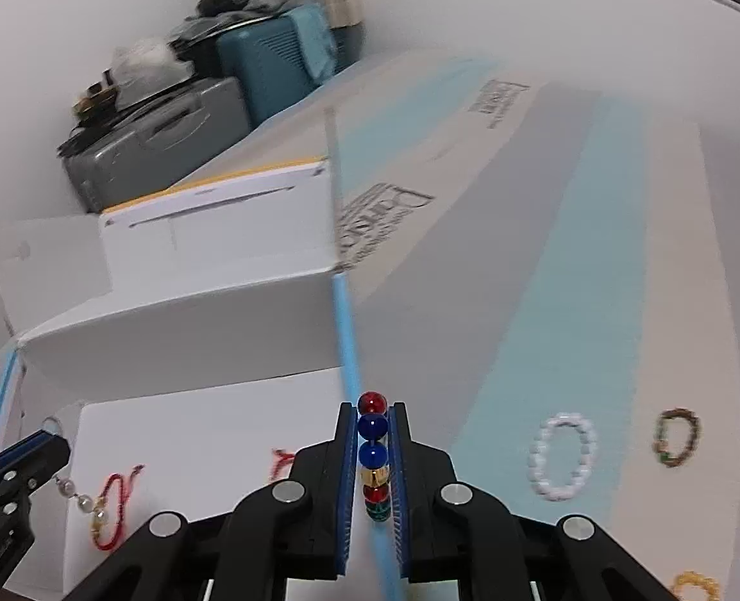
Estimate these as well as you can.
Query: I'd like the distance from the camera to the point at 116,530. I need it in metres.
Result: 0.258
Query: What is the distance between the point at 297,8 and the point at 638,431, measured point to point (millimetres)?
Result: 1258
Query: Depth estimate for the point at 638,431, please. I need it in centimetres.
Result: 28.0
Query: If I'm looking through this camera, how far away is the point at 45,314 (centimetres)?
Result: 32.0
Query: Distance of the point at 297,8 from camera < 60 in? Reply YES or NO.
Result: YES
